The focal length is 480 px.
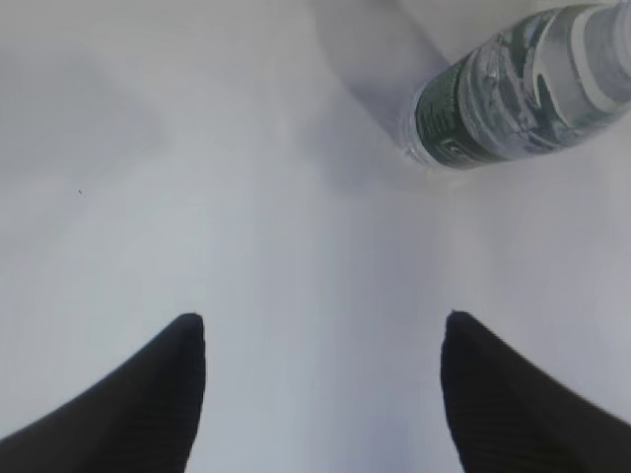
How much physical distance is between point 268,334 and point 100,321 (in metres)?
0.094

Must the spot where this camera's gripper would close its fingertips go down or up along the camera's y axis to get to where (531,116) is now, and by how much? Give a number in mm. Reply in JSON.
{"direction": "up", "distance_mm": 71}

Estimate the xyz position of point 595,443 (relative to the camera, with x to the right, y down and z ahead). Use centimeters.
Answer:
(3.8, 3.1, 6.7)

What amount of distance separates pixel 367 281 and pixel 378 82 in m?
0.121

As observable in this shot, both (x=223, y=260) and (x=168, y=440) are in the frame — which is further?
(x=223, y=260)

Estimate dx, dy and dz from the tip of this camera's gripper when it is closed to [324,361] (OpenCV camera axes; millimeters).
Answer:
(3, 53, 171)

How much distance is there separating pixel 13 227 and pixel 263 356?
0.155 m

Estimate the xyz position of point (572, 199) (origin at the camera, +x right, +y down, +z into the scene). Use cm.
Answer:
(16.6, -1.3, 31.6)

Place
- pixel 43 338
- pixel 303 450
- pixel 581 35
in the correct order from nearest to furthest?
pixel 581 35, pixel 43 338, pixel 303 450

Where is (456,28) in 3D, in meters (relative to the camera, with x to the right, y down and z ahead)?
(0.087, -0.119, 0.302)

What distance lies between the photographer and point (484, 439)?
0.095 metres

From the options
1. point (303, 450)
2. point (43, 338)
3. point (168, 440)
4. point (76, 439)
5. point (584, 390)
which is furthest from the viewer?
point (584, 390)

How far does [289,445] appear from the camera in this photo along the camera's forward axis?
0.289 metres

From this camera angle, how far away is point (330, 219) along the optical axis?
0.291m

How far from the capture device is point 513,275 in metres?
0.310

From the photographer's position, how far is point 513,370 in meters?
0.090

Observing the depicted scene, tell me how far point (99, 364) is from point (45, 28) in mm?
187

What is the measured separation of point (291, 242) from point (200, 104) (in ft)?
0.312

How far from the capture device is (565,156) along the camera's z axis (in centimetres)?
31.4

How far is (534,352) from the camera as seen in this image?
1.026 feet

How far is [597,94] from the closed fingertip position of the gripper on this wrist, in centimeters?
13.5

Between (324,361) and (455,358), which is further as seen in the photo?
(324,361)

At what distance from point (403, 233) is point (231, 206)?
0.347 feet

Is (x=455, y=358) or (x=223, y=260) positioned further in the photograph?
(x=223, y=260)

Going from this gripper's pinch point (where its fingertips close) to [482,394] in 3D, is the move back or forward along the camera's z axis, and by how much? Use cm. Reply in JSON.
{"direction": "back", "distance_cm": 2.5}

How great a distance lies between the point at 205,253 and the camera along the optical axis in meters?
0.280

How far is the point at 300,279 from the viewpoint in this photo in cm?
28.9
